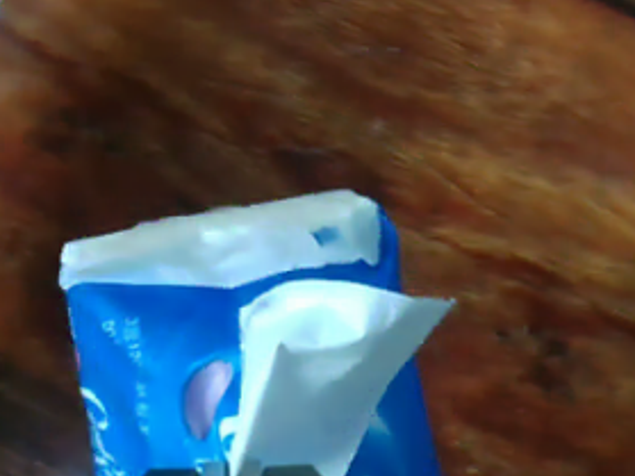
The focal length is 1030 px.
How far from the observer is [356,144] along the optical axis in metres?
0.613

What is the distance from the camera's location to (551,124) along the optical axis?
23.91 inches

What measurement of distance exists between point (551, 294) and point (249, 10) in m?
0.246

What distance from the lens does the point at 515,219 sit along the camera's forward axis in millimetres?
615

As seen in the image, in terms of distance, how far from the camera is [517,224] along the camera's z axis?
61.6cm

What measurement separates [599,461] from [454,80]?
24.2cm

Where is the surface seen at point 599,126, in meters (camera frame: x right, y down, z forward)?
(0.163, -0.065, 0.607)

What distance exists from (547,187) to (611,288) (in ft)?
0.228

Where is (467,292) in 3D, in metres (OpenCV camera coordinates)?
(0.089, 0.032, 0.622)

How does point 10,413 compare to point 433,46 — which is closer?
point 433,46

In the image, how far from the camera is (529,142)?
1.999 feet

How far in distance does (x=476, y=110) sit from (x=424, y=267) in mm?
98

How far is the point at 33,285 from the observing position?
632mm

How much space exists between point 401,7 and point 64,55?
0.205 meters

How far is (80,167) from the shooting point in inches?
24.48

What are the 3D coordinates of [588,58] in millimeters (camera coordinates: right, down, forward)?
(156, -104, 602)

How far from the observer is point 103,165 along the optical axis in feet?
2.037

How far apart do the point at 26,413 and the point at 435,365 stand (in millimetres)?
257

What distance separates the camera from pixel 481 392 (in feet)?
2.065
